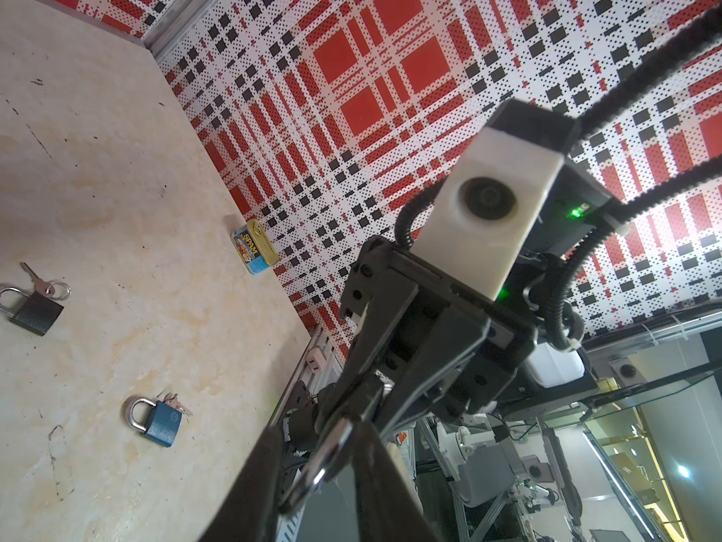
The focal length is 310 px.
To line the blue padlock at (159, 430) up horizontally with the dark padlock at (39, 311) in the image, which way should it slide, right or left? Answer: left
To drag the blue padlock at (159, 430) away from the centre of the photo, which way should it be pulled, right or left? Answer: left
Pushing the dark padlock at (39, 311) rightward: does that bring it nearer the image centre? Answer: yes
